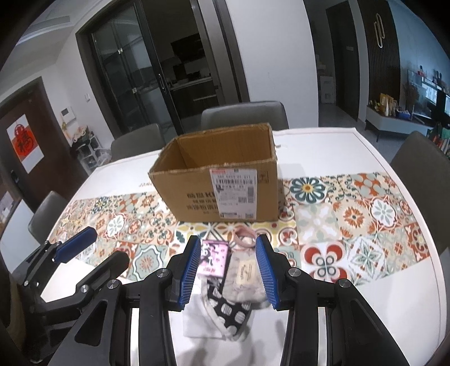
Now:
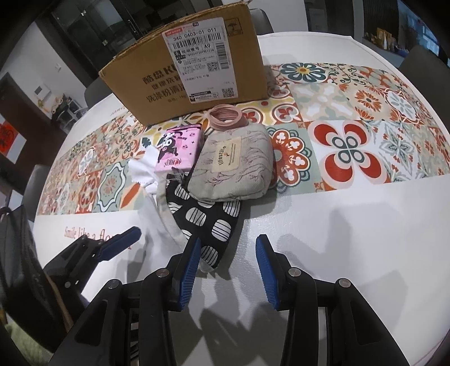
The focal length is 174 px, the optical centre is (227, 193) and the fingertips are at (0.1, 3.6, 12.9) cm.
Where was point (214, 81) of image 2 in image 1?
[241, 208]
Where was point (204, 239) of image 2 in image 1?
[230, 322]
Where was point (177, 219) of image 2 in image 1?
[216, 311]
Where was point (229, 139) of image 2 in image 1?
[248, 260]
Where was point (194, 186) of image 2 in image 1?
[226, 292]
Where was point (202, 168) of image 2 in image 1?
[230, 280]
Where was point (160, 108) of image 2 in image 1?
[195, 214]
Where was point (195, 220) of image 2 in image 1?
[226, 312]
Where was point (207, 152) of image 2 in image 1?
[233, 267]
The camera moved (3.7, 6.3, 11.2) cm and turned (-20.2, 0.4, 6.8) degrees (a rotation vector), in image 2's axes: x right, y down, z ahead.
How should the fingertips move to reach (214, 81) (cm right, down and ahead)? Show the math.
Match in image 1: (241, 208)
Lens distortion: too large to triangulate
Depth ≈ 19.8 cm
Right of the camera ≈ -1.8 cm
Down from the camera ≈ -15.1 cm
From the fingertips = (right, down, depth) - fingertips = (-1.8, -15.1, 19.8) - (0.1, 3.6, 12.9) = (-1.9, -18.7, 6.9) cm
Between the fingers? no
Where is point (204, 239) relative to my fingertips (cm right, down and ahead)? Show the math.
Match in image 1: (230, 322)
Lens distortion: too large to triangulate
Depth ≈ 12.7 cm
Right of the camera = (x - centre x) * depth / focal length = (204 - 227) * 12.7 / 174 = -1.7 cm
Down from the camera = (y - centre y) * depth / focal length = (239 - 193) * 12.7 / 174 = 3.4 cm
From the fingertips = (right, down, depth) - fingertips = (-1.7, 3.4, 12.7) - (0.1, 3.6, 12.9) = (-1.8, -0.2, -0.2) cm
Between the fingers? yes
